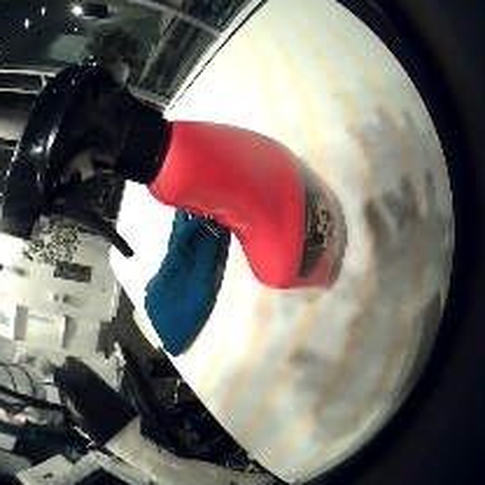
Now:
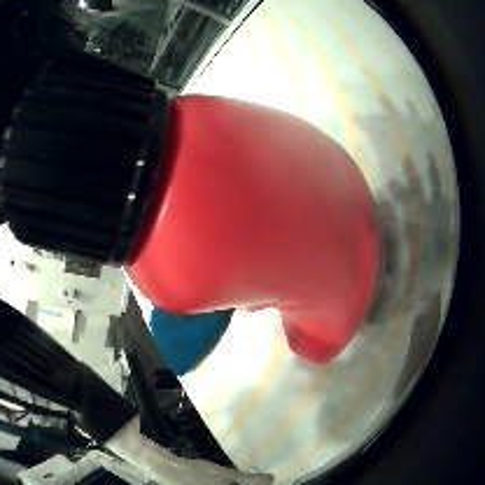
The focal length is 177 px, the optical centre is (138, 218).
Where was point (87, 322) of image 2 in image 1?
[78, 328]
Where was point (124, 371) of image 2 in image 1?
[120, 363]
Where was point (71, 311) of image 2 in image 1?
[61, 317]
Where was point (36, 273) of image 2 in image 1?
[25, 278]
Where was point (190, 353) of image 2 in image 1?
[183, 333]
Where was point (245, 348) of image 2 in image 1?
[232, 322]
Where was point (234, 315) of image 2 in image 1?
[220, 295]
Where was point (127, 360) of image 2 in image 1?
[122, 354]
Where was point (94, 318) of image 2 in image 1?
[84, 323]
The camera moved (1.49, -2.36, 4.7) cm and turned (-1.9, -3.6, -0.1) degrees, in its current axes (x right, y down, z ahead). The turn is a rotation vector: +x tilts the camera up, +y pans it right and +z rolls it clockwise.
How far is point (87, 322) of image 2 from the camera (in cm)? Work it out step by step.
Same point in image 1: (78, 328)
Lens distortion: too large to triangulate
Depth ≈ 305.3 cm
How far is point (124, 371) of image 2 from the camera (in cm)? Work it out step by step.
Same point in image 1: (120, 363)
Lens distortion: too large to triangulate
Depth ≈ 44.7 cm
